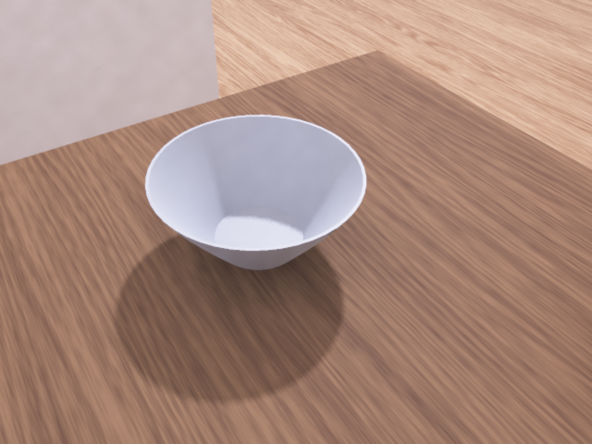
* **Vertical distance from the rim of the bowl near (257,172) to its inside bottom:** 4.4 centimetres
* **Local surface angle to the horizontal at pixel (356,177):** 62°
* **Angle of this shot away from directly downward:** 47°
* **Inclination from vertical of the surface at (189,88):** 0°
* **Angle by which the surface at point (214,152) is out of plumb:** 33°
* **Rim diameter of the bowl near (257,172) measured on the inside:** 10.7 centimetres
